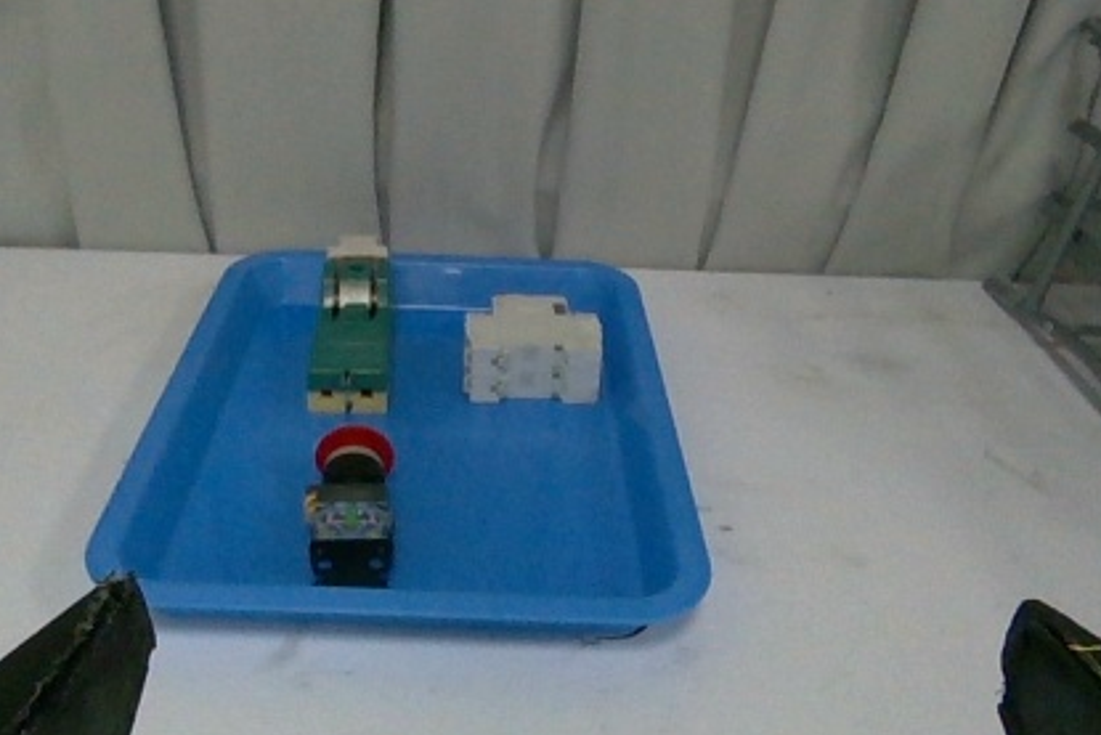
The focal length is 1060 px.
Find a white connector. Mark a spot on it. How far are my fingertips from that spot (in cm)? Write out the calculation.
Where the fingertips would meet: at (556, 591), depth: about 10.2 cm
White connector: at (531, 346), depth: about 59.1 cm
Forward = object depth - fingertip depth = 59.1 - 10.2 = 48.9 cm
Right of the fingertips: about 2.9 cm
Down from the fingertips: about -3.4 cm
Straight-line distance = sqrt(forward^2 + right^2 + down^2) = sqrt(48.9^2 + 2.9^2 + (-3.4)^2) = 49.1 cm
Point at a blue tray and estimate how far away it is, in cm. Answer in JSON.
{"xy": [545, 513], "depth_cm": 52.9}
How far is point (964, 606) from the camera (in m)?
0.482
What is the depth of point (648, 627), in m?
0.466
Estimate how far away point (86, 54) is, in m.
0.680
